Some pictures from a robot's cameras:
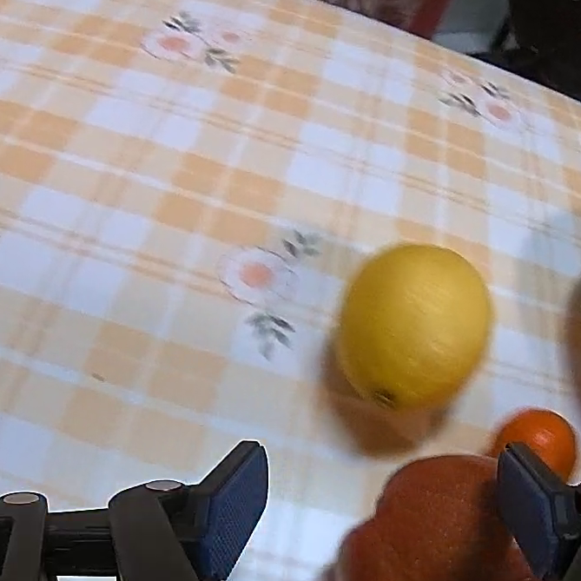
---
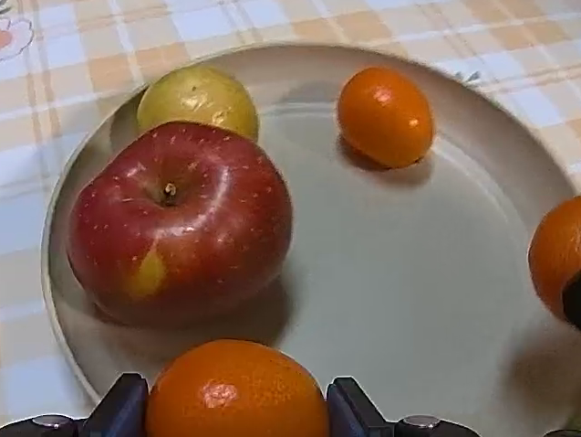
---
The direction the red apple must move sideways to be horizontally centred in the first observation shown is left.
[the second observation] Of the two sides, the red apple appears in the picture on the left.
